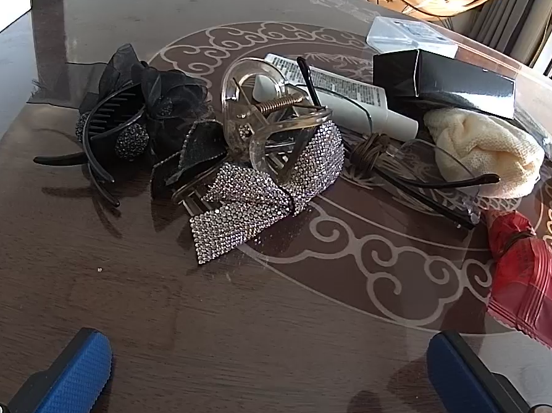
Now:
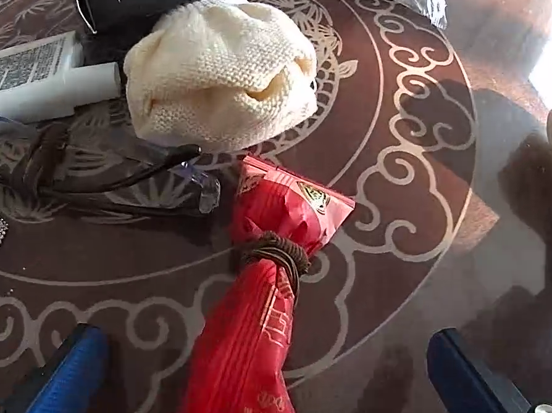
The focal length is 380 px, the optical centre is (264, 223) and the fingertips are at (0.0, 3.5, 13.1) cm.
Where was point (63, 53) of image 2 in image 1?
[381, 97]
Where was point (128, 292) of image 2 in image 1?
[424, 248]
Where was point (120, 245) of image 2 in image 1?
[419, 221]
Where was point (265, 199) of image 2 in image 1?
[520, 220]
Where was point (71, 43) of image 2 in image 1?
[383, 94]
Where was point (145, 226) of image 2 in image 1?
[428, 219]
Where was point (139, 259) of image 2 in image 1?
[426, 235]
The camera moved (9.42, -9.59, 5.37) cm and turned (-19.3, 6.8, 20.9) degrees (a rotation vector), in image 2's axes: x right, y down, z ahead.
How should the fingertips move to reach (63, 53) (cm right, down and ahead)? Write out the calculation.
Same point in image 1: (381, 97)
Lens distortion: too large to triangulate
Depth by eye ≈ 14.1 cm
Right of the camera ≈ -9.1 cm
Down from the camera ≈ -7.6 cm
Offset = (right, down, depth) - fingertips = (-9.1, -7.6, 14.1) - (0.0, 3.5, 13.1) = (-9.1, -11.1, 1.0) cm
Between the fingers? no
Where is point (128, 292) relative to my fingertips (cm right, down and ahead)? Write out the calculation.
Same point in image 1: (424, 248)
Lens distortion: too large to triangulate
Depth by eye ≈ 12.2 cm
Right of the camera ≈ -4.6 cm
Down from the camera ≈ 2.4 cm
Offset = (right, down, depth) - fingertips = (-4.6, 2.4, 12.2) - (0.0, 3.5, 13.1) = (-4.6, -1.1, -0.9) cm
Between the fingers? maybe
